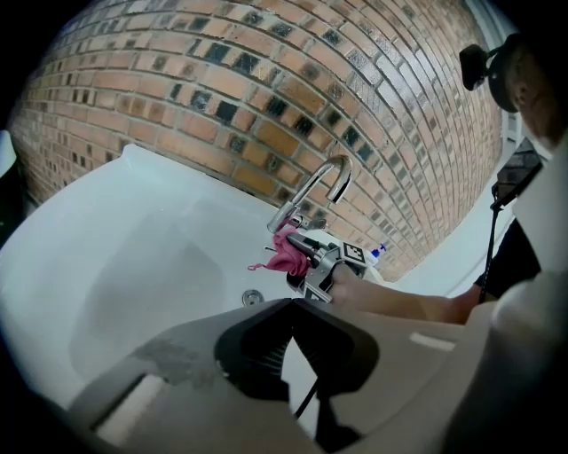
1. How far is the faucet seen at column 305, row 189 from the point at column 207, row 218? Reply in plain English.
Straight-line distance, the faucet seen at column 305, row 189 to the point at column 207, row 218: 25.0 centimetres.
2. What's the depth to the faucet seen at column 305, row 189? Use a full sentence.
In this image, the depth of the faucet seen at column 305, row 189 is roughly 30.9 centimetres.
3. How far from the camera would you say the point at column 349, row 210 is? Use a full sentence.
In camera coordinates, the point at column 349, row 210 has a depth of 44.6 centimetres.
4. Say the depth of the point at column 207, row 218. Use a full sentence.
The range from the camera to the point at column 207, row 218 is 30.0 centimetres.
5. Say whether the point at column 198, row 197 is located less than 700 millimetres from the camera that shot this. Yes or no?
Yes
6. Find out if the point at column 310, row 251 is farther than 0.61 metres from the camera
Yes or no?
No
